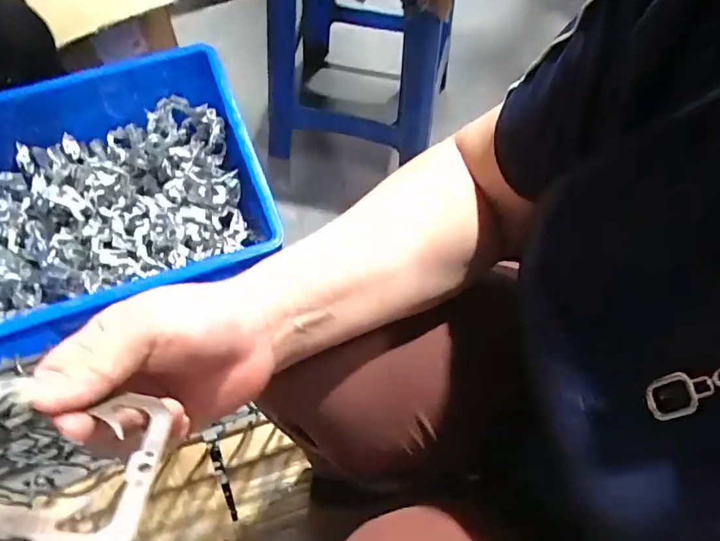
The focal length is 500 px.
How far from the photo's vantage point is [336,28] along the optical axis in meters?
1.183

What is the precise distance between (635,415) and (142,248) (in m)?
0.684

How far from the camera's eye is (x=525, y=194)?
302mm

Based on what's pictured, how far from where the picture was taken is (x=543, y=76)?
0.276 m

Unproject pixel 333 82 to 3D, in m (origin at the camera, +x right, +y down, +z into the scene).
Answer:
(-0.065, -0.434, 1.203)

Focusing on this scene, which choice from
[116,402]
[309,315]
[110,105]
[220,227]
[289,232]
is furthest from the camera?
[289,232]

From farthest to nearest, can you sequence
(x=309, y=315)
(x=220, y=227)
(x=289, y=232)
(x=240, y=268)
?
(x=289, y=232), (x=220, y=227), (x=240, y=268), (x=309, y=315)

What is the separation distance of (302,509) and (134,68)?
71.2 cm

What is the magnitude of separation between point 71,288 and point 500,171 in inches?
25.42

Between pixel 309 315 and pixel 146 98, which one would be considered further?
pixel 146 98

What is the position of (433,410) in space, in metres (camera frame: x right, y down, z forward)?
(0.050, 0.097, 0.340)

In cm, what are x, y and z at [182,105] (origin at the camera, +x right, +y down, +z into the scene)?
(-29.5, -27.0, 83.8)

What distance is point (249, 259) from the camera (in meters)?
0.640

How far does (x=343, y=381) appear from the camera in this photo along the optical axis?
1.033 feet

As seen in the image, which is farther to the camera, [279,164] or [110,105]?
[279,164]

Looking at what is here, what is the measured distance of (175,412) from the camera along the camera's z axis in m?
0.221

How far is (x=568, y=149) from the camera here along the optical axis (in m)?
0.269

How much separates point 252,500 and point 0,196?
2.082 feet

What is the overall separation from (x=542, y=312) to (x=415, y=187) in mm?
113

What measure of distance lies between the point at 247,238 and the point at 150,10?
0.514 m

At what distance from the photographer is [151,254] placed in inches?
28.36

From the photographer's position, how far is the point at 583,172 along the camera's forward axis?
24.3 cm

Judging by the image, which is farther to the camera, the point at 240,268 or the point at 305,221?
the point at 305,221
